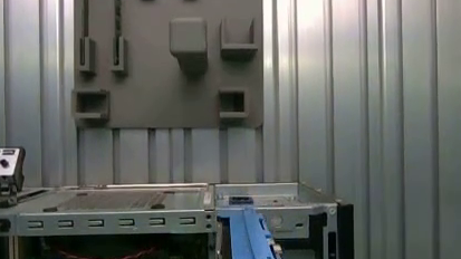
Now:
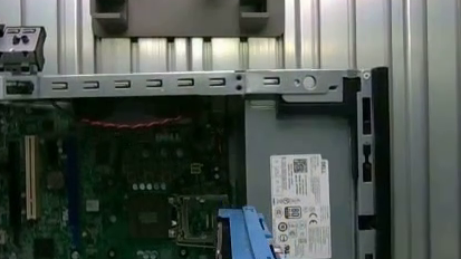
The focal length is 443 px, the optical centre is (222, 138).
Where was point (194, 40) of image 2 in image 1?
[175, 131]
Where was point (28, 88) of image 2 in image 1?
[5, 226]
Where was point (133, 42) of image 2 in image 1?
[115, 133]
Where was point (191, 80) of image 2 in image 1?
[162, 219]
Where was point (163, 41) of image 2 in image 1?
[144, 132]
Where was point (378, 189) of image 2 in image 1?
out of view
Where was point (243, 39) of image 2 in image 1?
[223, 129]
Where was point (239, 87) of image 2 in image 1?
[208, 226]
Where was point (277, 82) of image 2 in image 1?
hidden
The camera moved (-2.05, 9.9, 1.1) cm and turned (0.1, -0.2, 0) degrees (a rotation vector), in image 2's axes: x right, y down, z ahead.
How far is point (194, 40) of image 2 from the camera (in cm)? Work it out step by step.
Match in image 1: (175, 131)
Lens distortion: small
Corrected for the turn = (175, 131) rotated by (-0.1, 0.2, 0) degrees = (177, 132)
Disparity in y = 132 - 40 = 92 px
Pixels from centre = 132 - 138 = -6 px
Depth = (focal length * move down - pixels from centre * move ahead) / disparity = (443 * 9.9 - (-6) * 1.1) / 92 = (4385.7 - (-6.6)) / 92 = 4392.3 / 92 = 47.7 cm
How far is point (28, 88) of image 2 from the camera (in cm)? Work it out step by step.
Match in image 1: (5, 226)
Lens distortion: small
Corrected for the turn = (5, 226) rotated by (-0.1, 0.2, 0) degrees = (7, 227)
Disparity in y = 227 - 88 = 139 px
Pixels from centre = 227 - 138 = 89 px
Depth = (focal length * move down - pixels from centre * move ahead) / disparity = (443 * 9.9 - 89 * 1.1) / 139 = (4385.7 - 97.9) / 139 = 4287.8 / 139 = 30.8 cm
